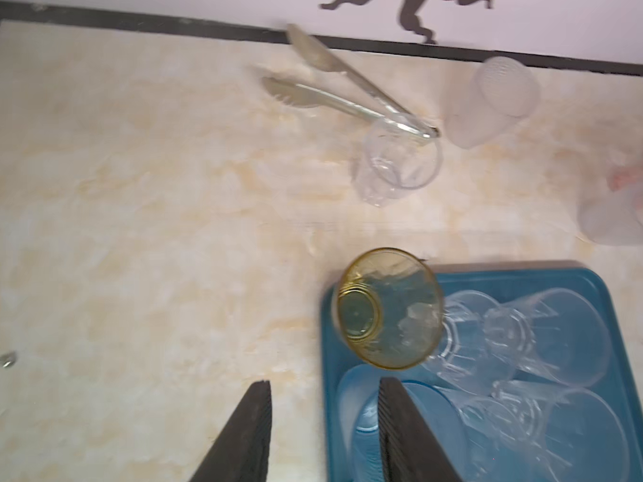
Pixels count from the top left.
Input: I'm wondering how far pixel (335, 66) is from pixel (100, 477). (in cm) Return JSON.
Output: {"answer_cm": 49.6}
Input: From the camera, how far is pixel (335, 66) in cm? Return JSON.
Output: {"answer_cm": 41.8}
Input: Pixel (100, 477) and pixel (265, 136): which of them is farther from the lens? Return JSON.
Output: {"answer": "pixel (265, 136)"}
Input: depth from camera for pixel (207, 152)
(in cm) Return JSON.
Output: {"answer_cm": 38.9}
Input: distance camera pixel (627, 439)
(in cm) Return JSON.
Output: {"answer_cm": 39.0}
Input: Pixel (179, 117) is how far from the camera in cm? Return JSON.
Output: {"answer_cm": 39.4}
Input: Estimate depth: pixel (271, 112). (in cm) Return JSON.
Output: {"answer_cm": 41.2}
